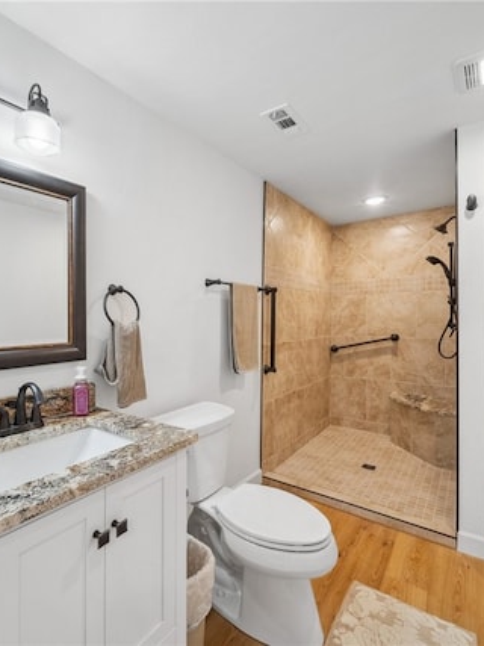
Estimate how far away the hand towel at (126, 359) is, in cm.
155.9
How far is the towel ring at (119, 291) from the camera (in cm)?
160.4
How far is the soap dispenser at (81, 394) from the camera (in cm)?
140.1
